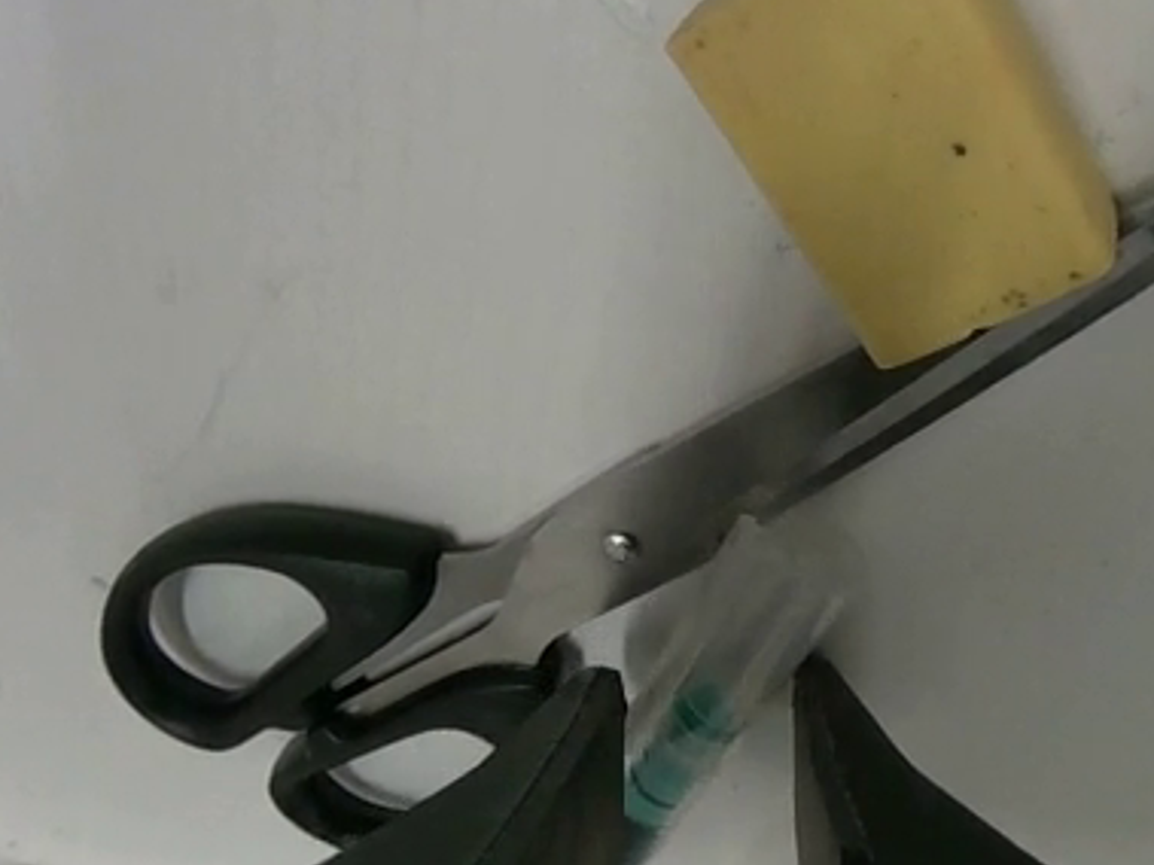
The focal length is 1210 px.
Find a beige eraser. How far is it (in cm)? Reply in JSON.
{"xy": [863, 65], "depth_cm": 9.1}
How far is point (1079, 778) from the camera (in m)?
0.153
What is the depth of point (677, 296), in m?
0.120
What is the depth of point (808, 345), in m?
0.120
